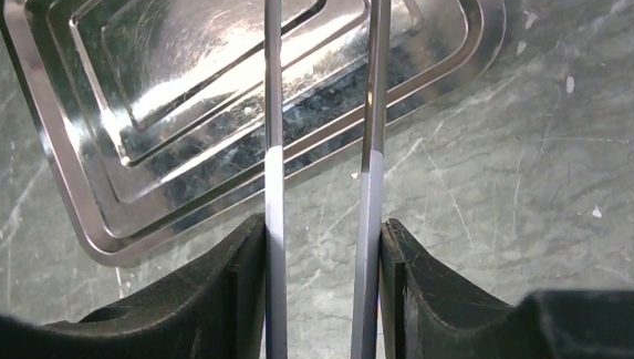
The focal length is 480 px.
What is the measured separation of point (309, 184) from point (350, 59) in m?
0.082

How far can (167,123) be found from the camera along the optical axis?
0.353 m

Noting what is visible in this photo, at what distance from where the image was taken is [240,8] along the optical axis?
1.042 ft

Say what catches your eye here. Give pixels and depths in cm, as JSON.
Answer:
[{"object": "flat silver metal tray", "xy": [199, 38], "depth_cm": 33.4}]

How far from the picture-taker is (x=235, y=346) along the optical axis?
0.100 m

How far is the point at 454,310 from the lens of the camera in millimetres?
75

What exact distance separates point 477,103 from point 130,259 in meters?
0.279

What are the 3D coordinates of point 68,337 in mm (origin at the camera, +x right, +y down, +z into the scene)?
(-22, 14, 44)

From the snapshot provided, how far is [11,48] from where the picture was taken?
0.404m

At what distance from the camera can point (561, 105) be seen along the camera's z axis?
24.0 centimetres

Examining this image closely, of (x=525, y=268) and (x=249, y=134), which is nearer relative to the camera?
(x=525, y=268)

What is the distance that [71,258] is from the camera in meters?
0.409

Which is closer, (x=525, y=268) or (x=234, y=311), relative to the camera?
(x=234, y=311)

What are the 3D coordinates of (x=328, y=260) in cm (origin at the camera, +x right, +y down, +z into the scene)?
(0.7, 5.1, 30.6)

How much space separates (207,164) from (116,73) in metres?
0.107

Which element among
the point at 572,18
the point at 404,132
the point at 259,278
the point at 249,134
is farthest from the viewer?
the point at 249,134

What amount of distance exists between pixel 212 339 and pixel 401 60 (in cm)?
22.1

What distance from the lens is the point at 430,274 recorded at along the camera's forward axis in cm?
9.5
